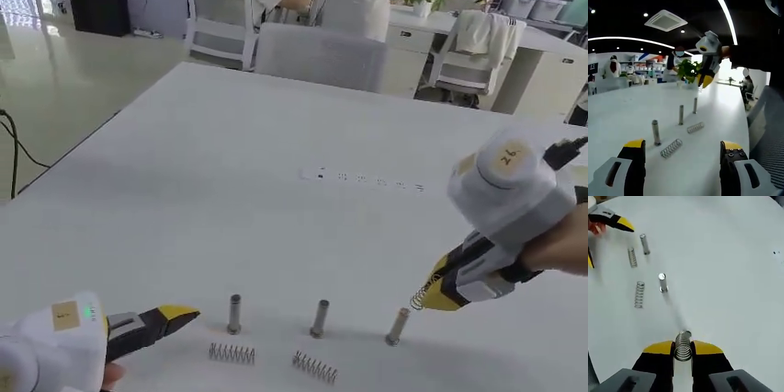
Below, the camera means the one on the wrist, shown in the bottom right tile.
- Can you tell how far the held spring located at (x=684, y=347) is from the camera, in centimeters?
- approximately 11.3 cm
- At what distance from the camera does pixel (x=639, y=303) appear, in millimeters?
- approximately 232 mm
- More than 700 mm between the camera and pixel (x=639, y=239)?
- no
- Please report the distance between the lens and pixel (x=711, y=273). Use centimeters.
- approximately 27.3 cm
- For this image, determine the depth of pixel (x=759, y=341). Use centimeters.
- approximately 23.0 cm
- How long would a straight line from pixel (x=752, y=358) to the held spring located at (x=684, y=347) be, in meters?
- approximately 0.201 m
